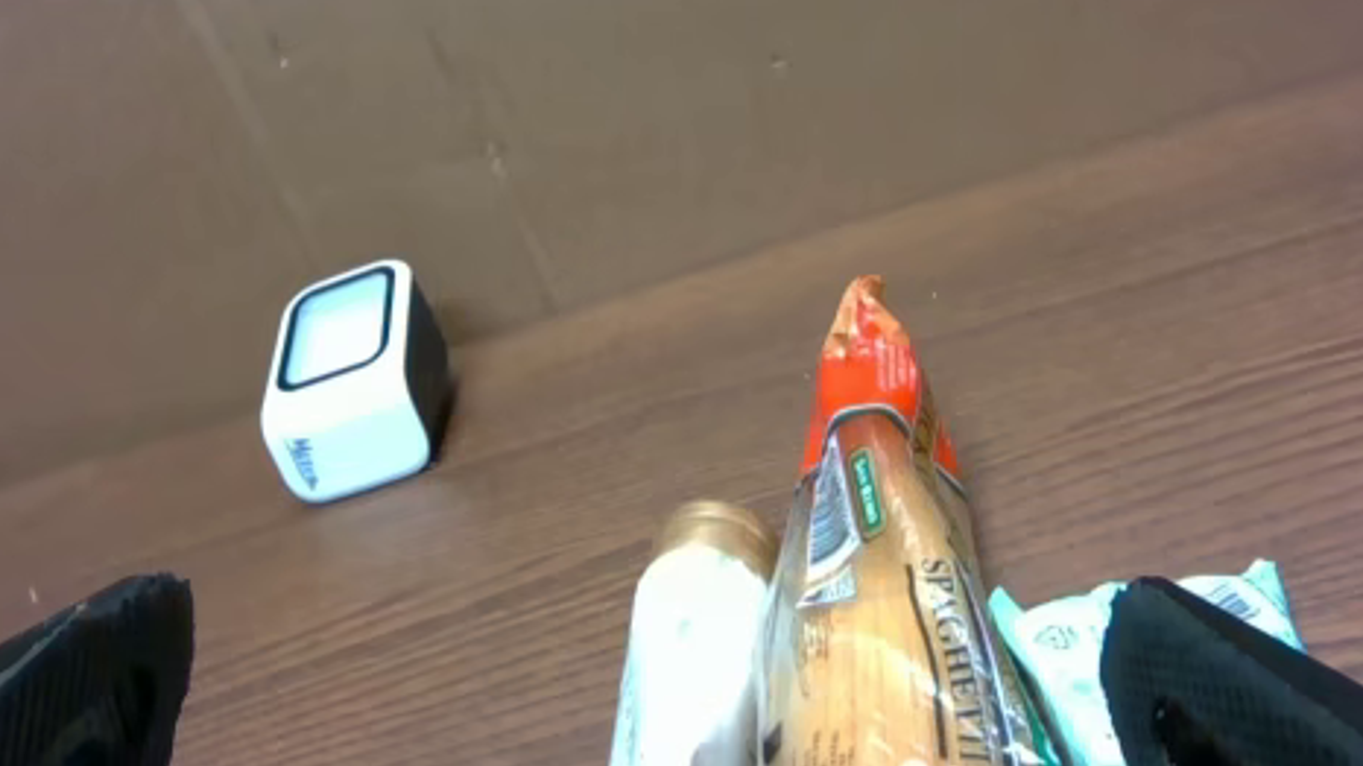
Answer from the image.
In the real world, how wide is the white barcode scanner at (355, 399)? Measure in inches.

4.4 inches or so.

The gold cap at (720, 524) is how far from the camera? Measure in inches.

Estimated at 13.3 inches.

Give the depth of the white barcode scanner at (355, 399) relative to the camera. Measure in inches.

Depth: 20.6 inches.

